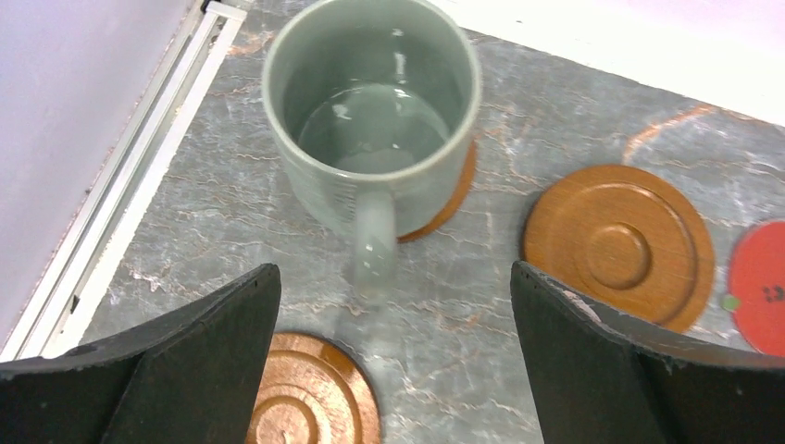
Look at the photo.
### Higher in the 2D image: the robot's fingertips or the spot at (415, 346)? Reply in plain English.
The robot's fingertips are higher in the 2D image.

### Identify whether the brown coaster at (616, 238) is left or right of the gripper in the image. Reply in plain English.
For alignment with the brown coaster at (616, 238), the direction of travel is right.

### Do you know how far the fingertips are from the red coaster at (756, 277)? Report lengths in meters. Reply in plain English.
Measured at the fingertips, my distance to the red coaster at (756, 277) is 0.23 meters.

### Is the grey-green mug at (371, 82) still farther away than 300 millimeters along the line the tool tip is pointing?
no

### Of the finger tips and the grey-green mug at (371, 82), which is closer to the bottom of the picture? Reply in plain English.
The finger tips are closer to the bottom edge than the grey-green mug at (371, 82).

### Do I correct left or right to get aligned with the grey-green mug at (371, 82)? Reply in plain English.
In this image, the grey-green mug at (371, 82) sits on the gripper's left.

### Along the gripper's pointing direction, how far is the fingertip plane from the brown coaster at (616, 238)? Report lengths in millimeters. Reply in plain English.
The brown coaster at (616, 238) lies ahead of the gripper tips, along the gripper axis, by 63 millimeters.

